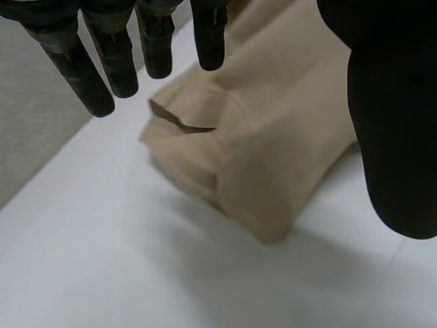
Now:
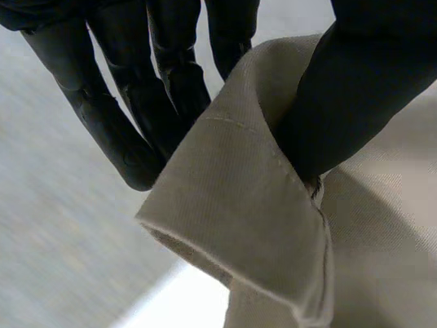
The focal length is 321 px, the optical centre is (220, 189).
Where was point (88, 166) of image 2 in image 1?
out of view
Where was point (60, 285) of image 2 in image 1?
out of view
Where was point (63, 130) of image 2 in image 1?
out of view
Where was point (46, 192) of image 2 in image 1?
out of view
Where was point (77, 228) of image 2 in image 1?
out of view
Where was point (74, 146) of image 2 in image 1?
out of view
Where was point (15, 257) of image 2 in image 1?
out of view
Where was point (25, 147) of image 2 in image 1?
out of view
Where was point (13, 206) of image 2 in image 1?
out of view
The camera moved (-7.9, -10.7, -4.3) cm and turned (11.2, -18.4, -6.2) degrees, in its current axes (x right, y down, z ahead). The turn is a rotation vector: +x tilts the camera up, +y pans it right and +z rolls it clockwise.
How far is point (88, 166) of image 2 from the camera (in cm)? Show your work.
Same point in image 1: out of view, so can't triangulate
Estimated depth ≈ 56.0 cm
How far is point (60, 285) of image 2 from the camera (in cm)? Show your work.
Same point in image 1: out of view, so can't triangulate
Estimated depth ≈ 55.8 cm
